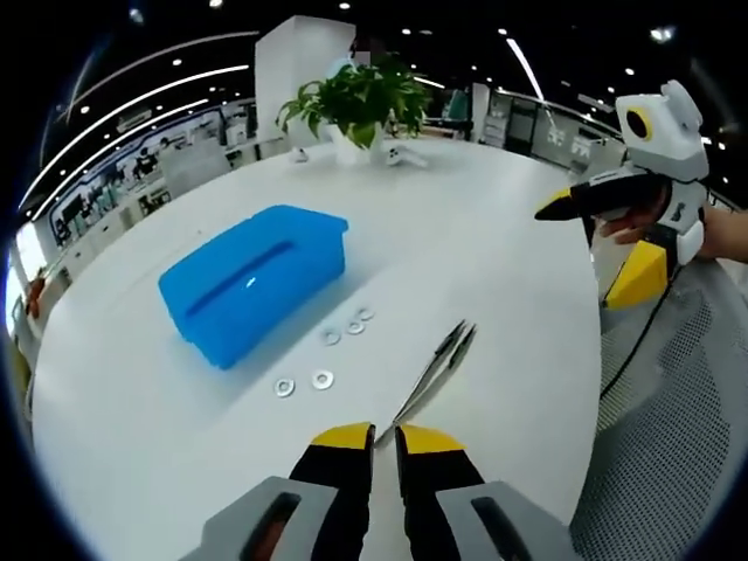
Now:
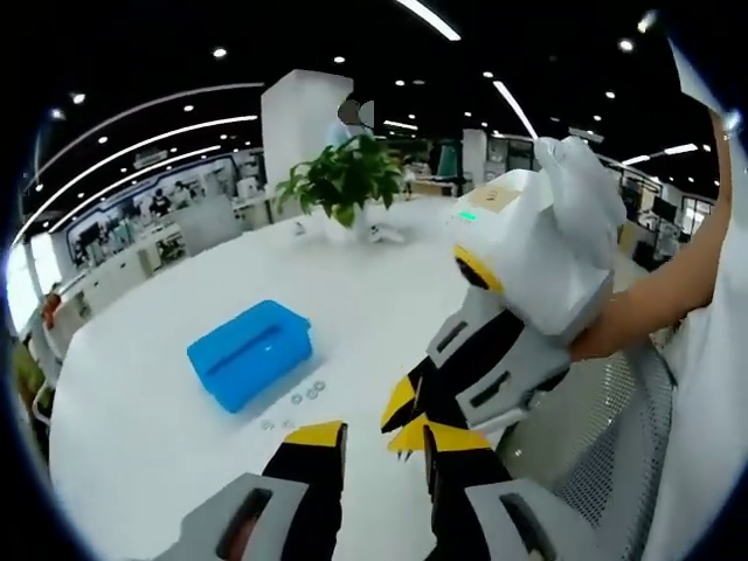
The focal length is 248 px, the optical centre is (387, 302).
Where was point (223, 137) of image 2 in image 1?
[212, 89]
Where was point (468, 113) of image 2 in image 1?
[474, 67]
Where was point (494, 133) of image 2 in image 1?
[499, 89]
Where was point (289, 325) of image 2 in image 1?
[308, 237]
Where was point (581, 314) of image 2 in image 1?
moved
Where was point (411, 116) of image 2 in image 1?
[413, 66]
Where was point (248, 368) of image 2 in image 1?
[248, 299]
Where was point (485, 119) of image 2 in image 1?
[491, 75]
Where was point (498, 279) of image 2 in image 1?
moved
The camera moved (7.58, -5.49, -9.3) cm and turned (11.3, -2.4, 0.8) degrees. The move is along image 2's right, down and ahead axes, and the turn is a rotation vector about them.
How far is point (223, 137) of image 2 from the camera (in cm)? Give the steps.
Same point in image 1: (212, 89)
Lens distortion: too large to triangulate
Depth ≈ 319.9 cm
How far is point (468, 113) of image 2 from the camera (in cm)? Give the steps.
Same point in image 1: (474, 67)
Lens distortion: too large to triangulate
Depth ≈ 381.2 cm
